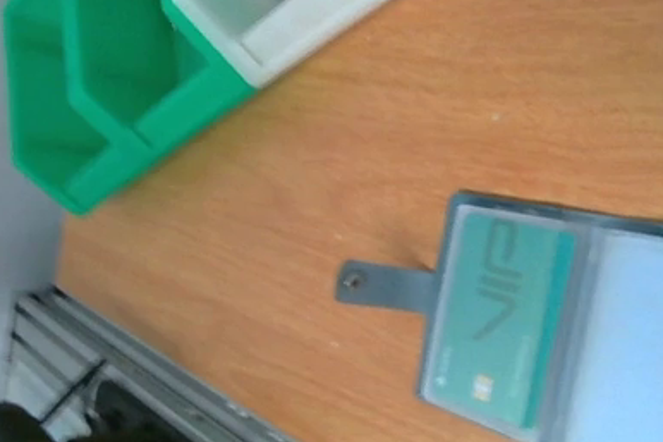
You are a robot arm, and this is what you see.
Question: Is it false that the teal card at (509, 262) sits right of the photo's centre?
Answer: No

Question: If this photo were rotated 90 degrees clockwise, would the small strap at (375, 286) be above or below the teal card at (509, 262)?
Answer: Above

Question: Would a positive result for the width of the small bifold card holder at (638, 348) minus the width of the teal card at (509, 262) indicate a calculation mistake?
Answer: No

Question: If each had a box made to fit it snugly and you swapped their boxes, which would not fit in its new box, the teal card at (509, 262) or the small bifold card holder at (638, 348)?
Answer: The small bifold card holder

